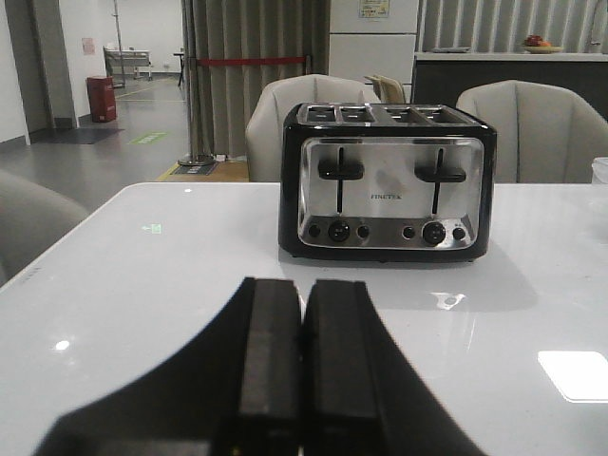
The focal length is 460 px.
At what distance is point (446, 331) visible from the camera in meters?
0.460

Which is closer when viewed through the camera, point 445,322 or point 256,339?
point 256,339

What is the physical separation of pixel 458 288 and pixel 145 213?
50.1 centimetres

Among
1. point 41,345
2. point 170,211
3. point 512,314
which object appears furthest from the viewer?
point 170,211

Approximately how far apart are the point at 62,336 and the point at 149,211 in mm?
348

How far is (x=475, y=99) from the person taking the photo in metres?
1.384

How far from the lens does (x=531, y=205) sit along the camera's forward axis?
0.827 meters

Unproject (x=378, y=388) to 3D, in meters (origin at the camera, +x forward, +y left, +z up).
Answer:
(0.076, -0.012, -0.030)

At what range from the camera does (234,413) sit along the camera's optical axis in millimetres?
68

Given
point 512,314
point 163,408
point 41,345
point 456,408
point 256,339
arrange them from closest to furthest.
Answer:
point 163,408 → point 256,339 → point 456,408 → point 41,345 → point 512,314

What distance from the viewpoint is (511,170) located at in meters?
1.415

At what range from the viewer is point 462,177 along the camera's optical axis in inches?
21.21

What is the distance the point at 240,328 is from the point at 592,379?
0.412m

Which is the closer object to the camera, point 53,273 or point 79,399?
point 79,399

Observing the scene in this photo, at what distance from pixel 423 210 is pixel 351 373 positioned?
508 mm

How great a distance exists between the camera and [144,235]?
0.679 meters

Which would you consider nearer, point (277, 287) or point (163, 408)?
point (163, 408)

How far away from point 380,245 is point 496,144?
0.181m

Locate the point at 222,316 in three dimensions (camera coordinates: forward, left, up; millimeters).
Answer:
(97, 17, -23)

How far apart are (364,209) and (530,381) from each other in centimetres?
25.6

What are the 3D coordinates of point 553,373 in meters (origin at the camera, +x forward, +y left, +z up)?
(0.401, -0.212, -0.143)

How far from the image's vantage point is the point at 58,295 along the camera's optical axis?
518 millimetres

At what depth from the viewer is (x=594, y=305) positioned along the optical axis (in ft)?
1.673
